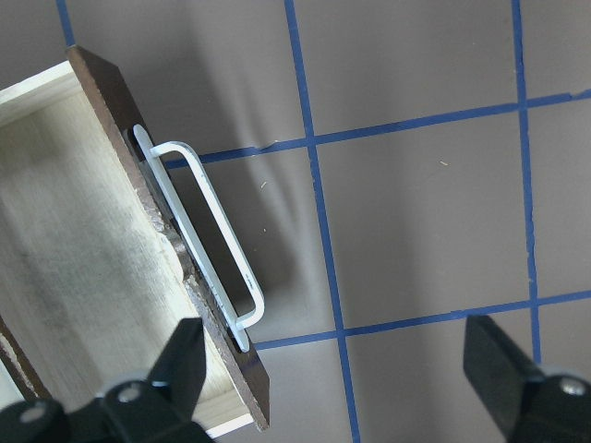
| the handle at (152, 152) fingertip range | 0.233 m. |
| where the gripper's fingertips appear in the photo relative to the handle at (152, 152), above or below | Below. |
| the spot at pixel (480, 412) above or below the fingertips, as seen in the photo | Below. |
